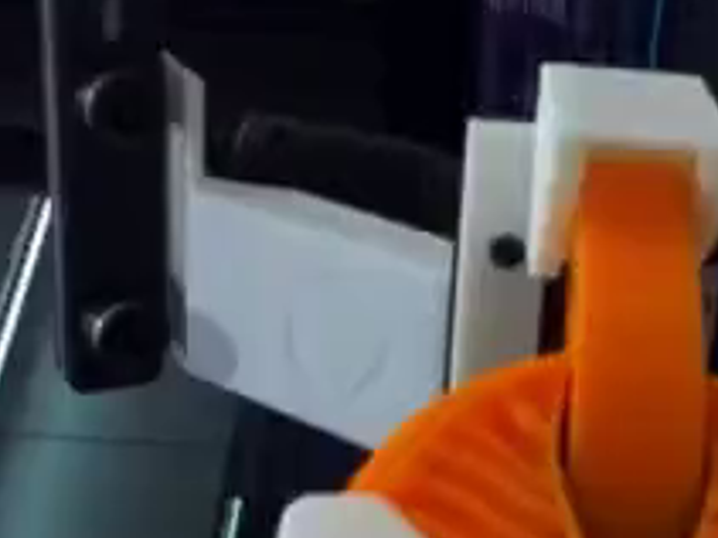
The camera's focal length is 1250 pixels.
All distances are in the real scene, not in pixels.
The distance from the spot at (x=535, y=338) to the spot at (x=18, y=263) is 333 centimetres.
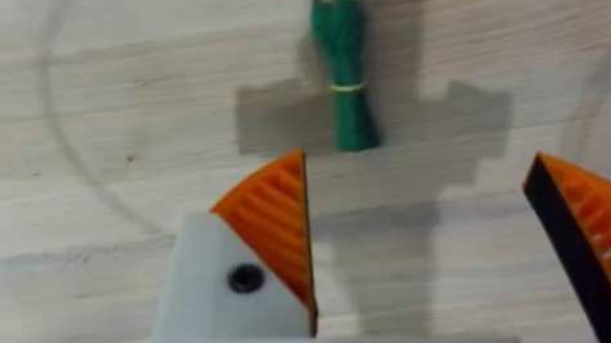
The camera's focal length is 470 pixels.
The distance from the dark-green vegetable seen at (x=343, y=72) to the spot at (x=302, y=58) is 3 centimetres.
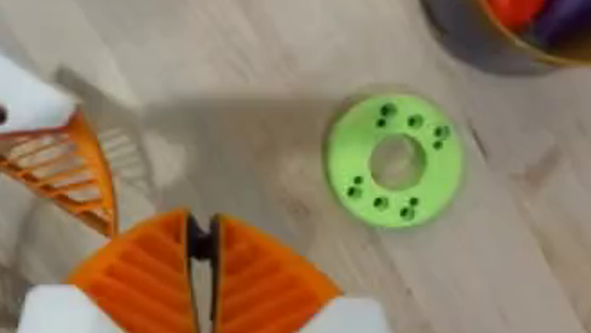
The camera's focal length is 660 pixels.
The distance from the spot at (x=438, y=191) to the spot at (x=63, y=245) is 25 centimetres.
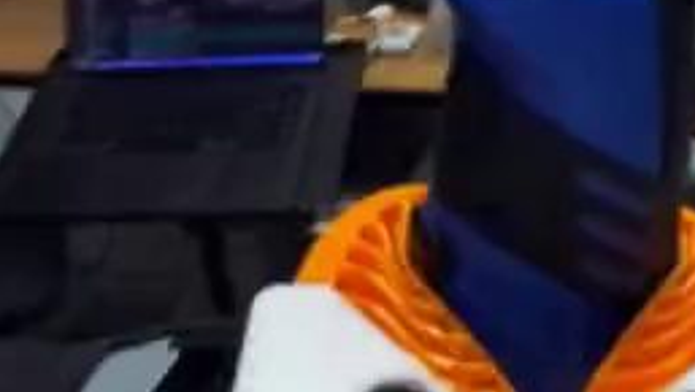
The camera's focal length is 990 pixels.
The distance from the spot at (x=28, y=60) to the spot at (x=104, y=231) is 88 centimetres.
